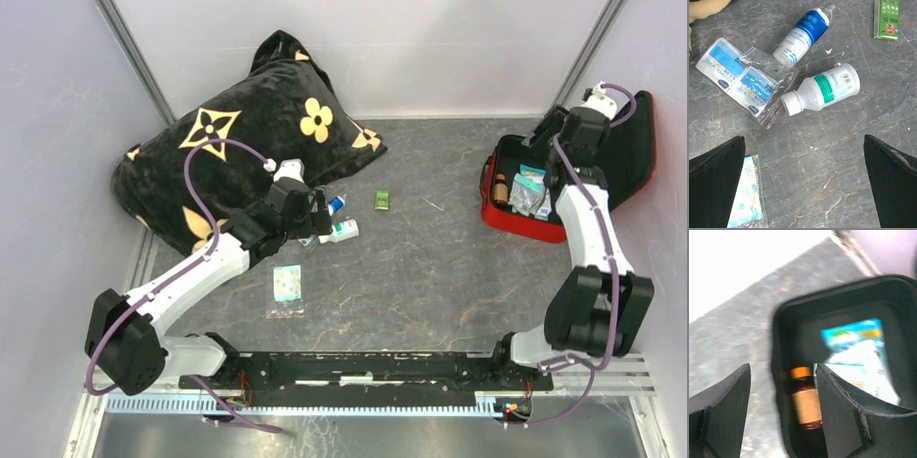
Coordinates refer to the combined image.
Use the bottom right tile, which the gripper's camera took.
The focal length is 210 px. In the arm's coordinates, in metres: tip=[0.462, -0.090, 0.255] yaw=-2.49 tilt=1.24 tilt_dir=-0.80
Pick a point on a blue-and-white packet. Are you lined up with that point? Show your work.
Blue-and-white packet: at (858, 351)
Where the gripper would land if lowered vertically: (827, 395)
Offset right in the picture ≈ 0.059 m
Offset up in the picture ≈ 0.064 m
Picture right, in the arm's axes = (cos(yaw), sin(yaw)) = (cos(-2.49), sin(-2.49)) = (-0.795, -0.606)
Picture up, in the arm's axes = (-sin(yaw), cos(yaw)) = (0.606, -0.795)
Move = offset right × picture right + offset up × picture up = 0.059 × (-0.795, -0.606) + 0.064 × (0.606, -0.795) = (-0.008, -0.087) m
New position = tip + move = (0.462, -0.090) + (-0.008, -0.087) = (0.454, -0.177) m
Distance to move = √((-0.008)² + (-0.087)²) = 0.087 m
Lined up (within 0.02 m)? 0.087 ≥ 0.02, so no
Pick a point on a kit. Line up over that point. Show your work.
Kit: at (851, 289)
Where the gripper would land if lowered vertically: (827, 395)
Offset right in the picture ≈ 0.057 m
Offset up in the picture ≈ 0.154 m
Picture right, in the arm's axes = (cos(yaw), sin(yaw)) = (cos(-2.49), sin(-2.49)) = (-0.795, -0.606)
Picture up, in the arm's axes = (-sin(yaw), cos(yaw)) = (0.606, -0.795)
Move = offset right × picture right + offset up × picture up = 0.057 × (-0.795, -0.606) + 0.154 × (0.606, -0.795) = (0.048, -0.157) m
New position = tip + move = (0.462, -0.090) + (0.048, -0.157) = (0.510, -0.247) m
Distance to move = √(0.048² + (-0.157)²) = 0.164 m
Lined up before the move (within 0.02 m)? 0.164 ≥ 0.02, so no
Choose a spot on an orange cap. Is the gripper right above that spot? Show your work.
Orange cap: at (801, 372)
Where the gripper would land if lowered vertically: (827, 395)
Offset right in the picture ≈ -0.035 m
Offset up in the picture ≈ 0.034 m
Picture right, in the arm's axes = (cos(yaw), sin(yaw)) = (cos(-2.49), sin(-2.49)) = (-0.795, -0.606)
Picture up, in the arm's axes = (-sin(yaw), cos(yaw)) = (0.606, -0.795)
Move = offset right × picture right + offset up × picture up = -0.035 × (-0.795, -0.606) + 0.034 × (0.606, -0.795) = (0.048, -0.006) m
New position = tip + move = (0.462, -0.090) + (0.048, -0.006) = (0.510, -0.096) m
Distance to move = √(0.048² + (-0.006)²) = 0.048 m
Lined up (within 0.02 m)? 0.048 ≥ 0.02, so no
